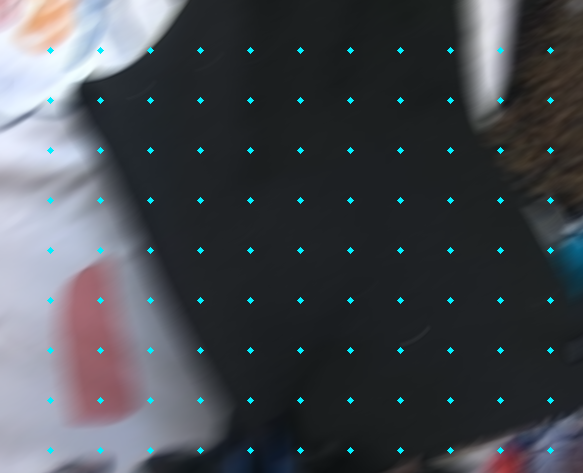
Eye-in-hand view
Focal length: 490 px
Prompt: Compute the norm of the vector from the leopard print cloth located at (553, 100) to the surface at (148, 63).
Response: ~44.0 centimetres

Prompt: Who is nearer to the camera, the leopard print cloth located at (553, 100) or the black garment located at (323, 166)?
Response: The nearer one is the black garment.

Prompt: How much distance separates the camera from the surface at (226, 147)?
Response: It's roughly 26.6 centimetres from the lens.

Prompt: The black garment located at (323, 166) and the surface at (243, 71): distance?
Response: Approximately 7.7 centimetres.

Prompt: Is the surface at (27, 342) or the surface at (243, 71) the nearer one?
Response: The surface at (27, 342) is closer to the camera.

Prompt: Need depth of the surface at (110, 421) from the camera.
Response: Close to 25.6 centimetres.

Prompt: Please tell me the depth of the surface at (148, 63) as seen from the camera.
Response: I'd estimate 25.5 centimetres.

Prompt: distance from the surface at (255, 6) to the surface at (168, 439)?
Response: approx 28.4 centimetres

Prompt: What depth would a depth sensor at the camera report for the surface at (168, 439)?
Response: Roughly 27.8 centimetres.

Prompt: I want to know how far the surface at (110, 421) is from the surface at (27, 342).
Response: They're about 6.9 centimetres apart.

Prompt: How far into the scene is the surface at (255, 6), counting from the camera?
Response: Roughly 28.9 centimetres.

